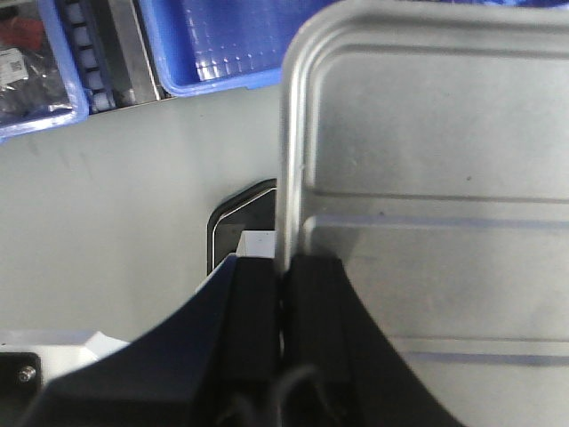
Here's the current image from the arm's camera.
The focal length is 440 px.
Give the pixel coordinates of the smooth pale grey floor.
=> (x=115, y=197)
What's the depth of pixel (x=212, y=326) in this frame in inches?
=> 3.4 inches
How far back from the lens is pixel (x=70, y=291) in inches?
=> 41.8 inches
